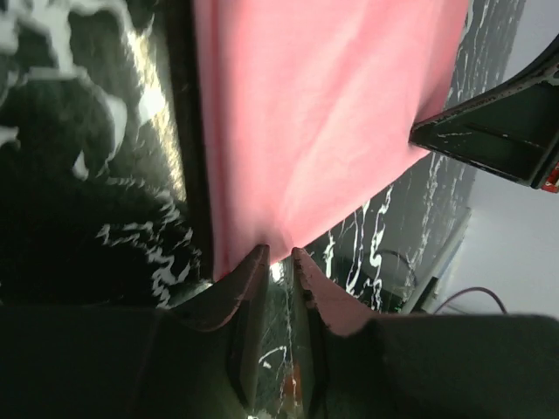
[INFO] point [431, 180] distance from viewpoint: 14.1 in
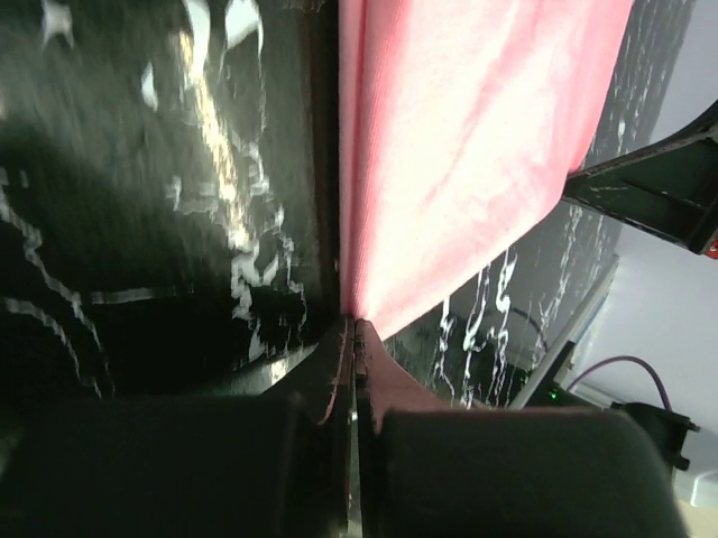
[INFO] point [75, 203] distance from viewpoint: 3.0 in
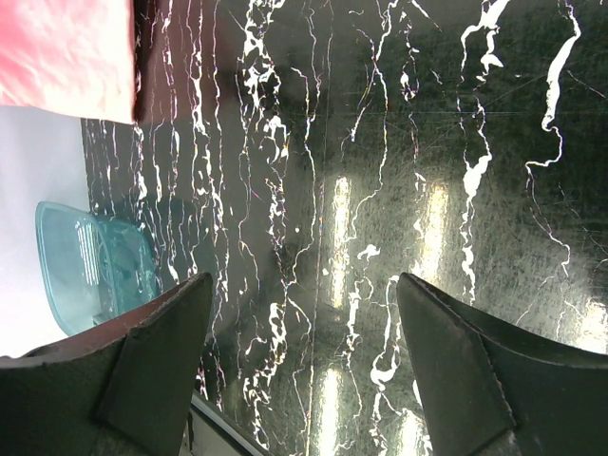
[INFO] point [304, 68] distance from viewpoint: 12.5 in
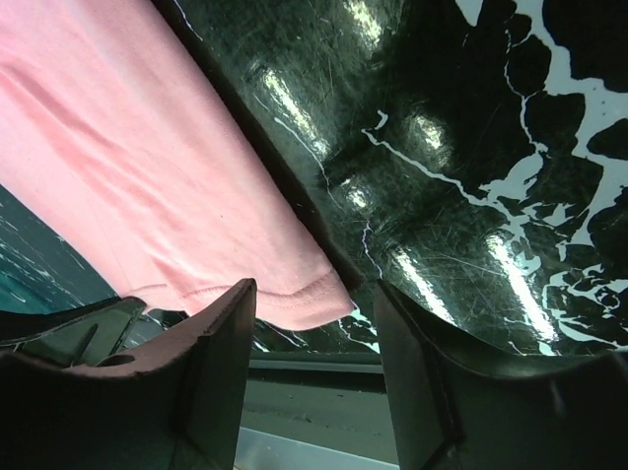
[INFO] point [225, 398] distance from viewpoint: 3.9 in
